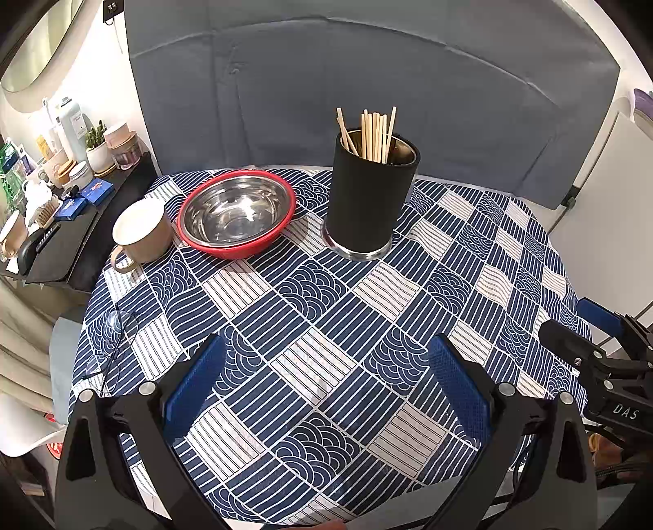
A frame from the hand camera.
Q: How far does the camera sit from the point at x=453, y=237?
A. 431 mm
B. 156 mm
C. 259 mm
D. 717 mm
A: A
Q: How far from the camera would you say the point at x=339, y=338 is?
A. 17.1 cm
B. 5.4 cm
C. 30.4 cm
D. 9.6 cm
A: C
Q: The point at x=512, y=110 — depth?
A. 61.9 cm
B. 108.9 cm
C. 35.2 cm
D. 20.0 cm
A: C
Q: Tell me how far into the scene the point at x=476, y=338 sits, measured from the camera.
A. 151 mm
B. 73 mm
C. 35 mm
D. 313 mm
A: D
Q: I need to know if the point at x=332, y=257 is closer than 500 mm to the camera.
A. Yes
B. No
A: A
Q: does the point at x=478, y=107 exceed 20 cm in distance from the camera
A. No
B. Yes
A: B
